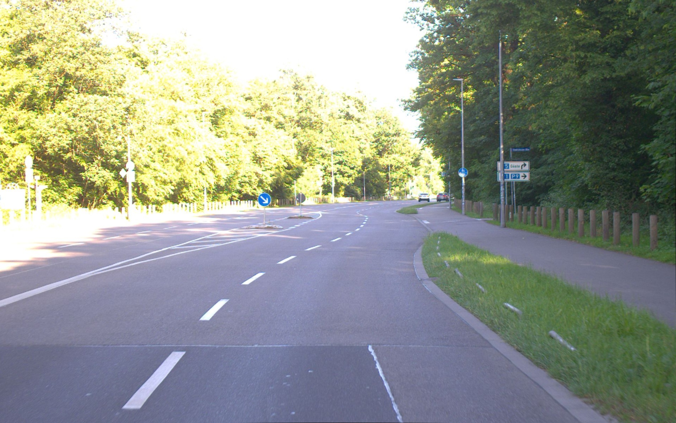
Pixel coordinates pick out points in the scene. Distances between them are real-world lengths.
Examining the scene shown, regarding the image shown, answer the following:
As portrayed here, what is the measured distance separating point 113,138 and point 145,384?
61.8m

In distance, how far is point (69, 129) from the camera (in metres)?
67.9

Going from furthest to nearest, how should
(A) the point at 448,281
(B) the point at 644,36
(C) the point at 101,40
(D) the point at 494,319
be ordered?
(C) the point at 101,40 > (B) the point at 644,36 > (A) the point at 448,281 > (D) the point at 494,319

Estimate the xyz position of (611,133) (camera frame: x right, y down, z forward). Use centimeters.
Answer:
(822, -220, 3595)

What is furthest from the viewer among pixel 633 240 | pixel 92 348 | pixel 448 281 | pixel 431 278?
pixel 633 240

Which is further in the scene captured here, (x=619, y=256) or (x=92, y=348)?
(x=619, y=256)

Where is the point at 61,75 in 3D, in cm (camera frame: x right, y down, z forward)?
(-1569, -749, 6913)

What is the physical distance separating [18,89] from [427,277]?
2065 inches

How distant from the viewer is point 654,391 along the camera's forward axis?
8446 mm

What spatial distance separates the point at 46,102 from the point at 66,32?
788cm

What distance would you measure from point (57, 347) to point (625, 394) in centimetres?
596

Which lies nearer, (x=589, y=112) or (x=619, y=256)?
(x=619, y=256)

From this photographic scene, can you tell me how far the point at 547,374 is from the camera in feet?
34.5

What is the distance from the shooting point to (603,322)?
38.3 ft

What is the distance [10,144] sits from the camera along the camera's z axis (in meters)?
69.5

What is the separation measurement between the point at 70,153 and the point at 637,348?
66.7m

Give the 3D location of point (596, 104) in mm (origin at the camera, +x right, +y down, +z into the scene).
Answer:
(7631, -2973, 35348)

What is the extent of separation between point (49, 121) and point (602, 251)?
45492mm

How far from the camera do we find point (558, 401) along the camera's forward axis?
910cm

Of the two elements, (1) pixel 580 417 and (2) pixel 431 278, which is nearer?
(1) pixel 580 417

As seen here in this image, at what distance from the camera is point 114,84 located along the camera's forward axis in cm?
7093

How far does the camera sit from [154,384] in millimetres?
9734

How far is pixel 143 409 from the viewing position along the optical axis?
8605 millimetres
